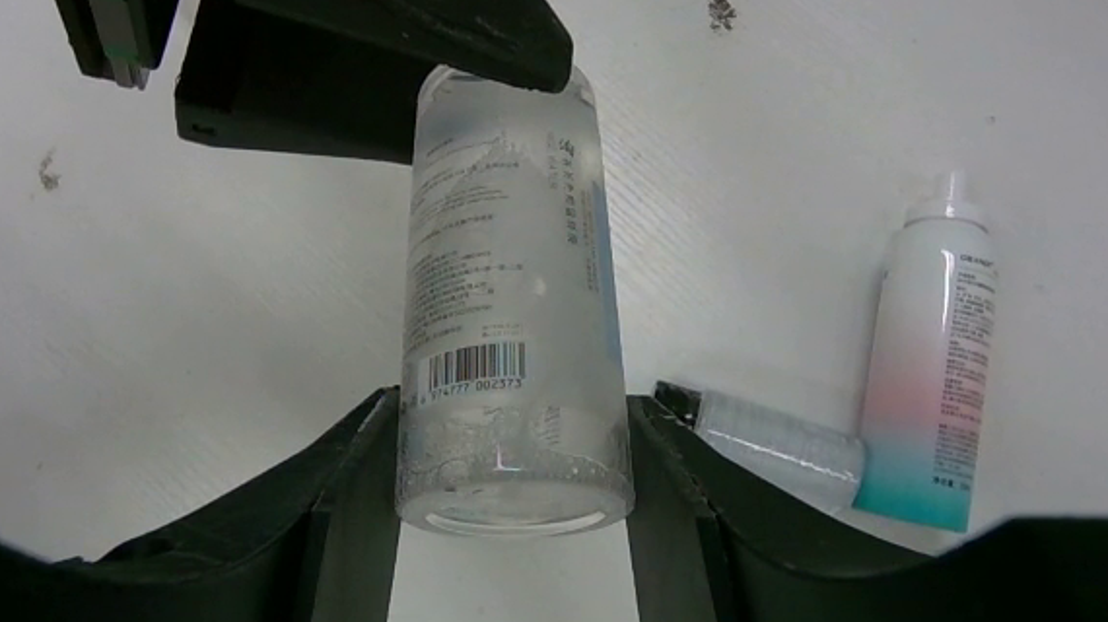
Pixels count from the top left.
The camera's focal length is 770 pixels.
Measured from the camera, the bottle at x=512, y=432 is 12 cm away.
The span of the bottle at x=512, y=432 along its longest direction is 8 cm.
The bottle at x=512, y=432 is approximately 4 cm in width.
